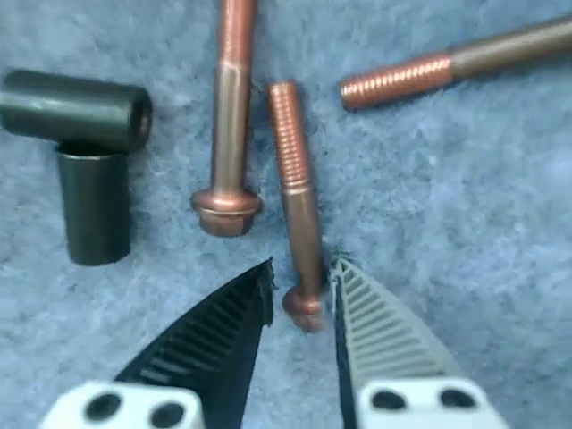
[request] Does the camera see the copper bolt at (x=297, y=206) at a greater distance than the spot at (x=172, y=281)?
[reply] No.
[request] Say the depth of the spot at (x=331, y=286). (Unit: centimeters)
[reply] Depth: 12.2 centimeters.
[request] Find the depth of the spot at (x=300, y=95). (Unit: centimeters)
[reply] It's about 11.0 centimeters away.
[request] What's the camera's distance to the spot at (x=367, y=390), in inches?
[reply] 3.0 inches from the camera.
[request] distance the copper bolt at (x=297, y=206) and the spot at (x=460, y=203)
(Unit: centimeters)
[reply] About 4.9 centimeters apart.
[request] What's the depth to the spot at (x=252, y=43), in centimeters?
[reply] Maybe 10.3 centimeters.
